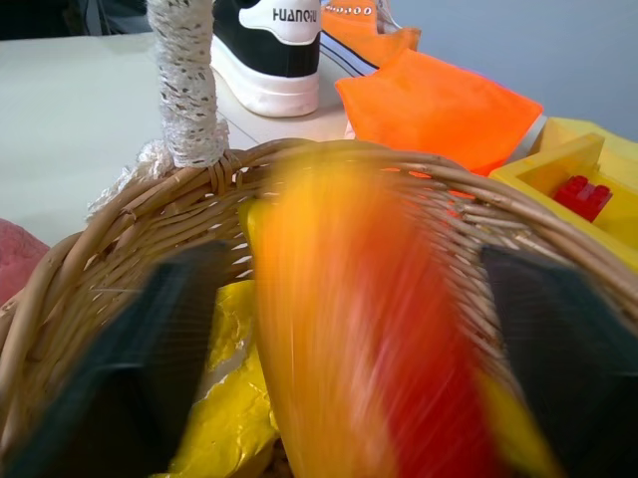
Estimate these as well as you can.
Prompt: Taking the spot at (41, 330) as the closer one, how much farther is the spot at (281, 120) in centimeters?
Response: 31.6 centimetres

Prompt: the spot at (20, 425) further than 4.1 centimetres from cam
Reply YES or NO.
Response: YES

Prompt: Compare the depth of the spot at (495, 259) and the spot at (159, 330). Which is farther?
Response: the spot at (495, 259)

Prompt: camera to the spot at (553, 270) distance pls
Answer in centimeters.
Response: 7.6 centimetres

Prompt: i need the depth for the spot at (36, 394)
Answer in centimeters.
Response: 10.0 centimetres

